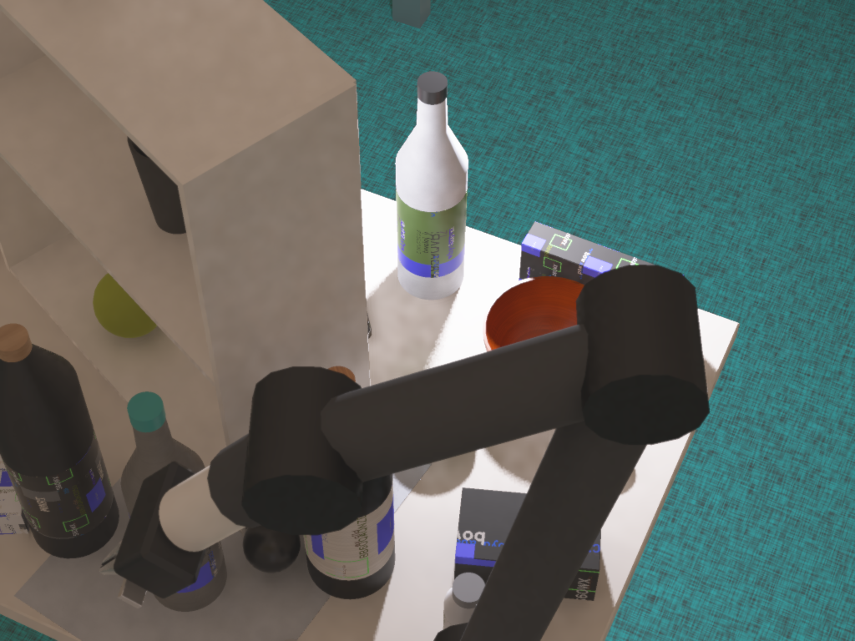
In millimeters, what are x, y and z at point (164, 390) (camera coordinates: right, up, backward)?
(-282, -75, -1652)

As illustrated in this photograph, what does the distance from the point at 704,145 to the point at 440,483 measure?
1639mm

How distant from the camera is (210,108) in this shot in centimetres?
117.4

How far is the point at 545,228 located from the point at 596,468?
730 mm

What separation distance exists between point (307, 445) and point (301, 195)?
33.9 cm

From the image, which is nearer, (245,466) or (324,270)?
(245,466)

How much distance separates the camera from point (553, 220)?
2.933m

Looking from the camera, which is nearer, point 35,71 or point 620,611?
point 35,71

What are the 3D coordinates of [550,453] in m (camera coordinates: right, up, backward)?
(0.081, -0.087, -1.012)

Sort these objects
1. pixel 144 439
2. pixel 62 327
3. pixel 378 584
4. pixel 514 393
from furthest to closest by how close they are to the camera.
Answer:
pixel 62 327, pixel 378 584, pixel 144 439, pixel 514 393

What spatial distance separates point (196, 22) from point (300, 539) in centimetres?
53.8

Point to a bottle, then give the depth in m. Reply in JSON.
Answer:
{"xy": [431, 199], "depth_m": 1.603}

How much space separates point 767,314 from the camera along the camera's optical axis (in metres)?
2.799

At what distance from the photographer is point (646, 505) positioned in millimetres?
1578

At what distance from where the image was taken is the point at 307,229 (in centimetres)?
126.9

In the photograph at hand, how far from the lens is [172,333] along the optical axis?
4.498 ft

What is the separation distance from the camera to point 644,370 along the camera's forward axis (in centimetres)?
87.7

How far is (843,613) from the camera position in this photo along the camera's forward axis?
7.996ft
